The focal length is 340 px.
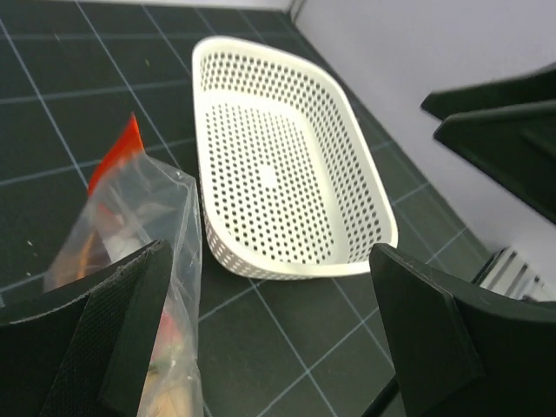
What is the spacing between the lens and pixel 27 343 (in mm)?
63

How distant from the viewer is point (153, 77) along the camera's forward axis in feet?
1.631

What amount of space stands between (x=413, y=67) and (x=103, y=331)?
730 millimetres

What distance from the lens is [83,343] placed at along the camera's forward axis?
3.18 inches

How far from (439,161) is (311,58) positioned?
0.342 m

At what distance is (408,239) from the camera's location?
1.808 ft

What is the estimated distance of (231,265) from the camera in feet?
1.173

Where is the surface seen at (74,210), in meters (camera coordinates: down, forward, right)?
(0.000, 0.348, -0.211)

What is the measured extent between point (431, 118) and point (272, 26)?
386mm

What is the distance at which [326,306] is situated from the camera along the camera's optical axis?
417 millimetres

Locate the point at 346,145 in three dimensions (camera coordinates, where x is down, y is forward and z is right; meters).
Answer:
(-0.095, 0.502, 0.099)

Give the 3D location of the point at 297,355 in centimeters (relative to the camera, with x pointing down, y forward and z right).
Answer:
(15.7, 36.8, 2.0)

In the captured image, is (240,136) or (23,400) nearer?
(23,400)

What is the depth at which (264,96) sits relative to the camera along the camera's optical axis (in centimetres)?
55.5

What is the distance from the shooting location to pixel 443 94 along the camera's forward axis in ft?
0.778

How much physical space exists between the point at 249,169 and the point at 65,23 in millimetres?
338

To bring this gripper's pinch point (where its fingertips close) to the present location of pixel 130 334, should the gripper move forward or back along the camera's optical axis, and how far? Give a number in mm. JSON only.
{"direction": "back", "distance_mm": 43}

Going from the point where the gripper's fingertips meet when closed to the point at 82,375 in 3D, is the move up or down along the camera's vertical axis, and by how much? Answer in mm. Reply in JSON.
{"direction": "down", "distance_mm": 21}

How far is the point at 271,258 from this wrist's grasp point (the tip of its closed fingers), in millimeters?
272

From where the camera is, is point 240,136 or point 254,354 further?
point 240,136

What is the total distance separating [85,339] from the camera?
0.081 metres

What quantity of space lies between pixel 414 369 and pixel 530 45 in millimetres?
635

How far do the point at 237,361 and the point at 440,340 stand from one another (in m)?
0.288

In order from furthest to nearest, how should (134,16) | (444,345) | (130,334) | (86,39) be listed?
1. (134,16)
2. (86,39)
3. (130,334)
4. (444,345)

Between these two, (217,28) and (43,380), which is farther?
(217,28)

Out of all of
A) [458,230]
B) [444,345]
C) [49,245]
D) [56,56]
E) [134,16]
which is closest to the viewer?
[444,345]

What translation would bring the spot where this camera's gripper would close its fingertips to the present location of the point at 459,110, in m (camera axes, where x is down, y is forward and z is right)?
(-0.088, 0.088, 0.130)
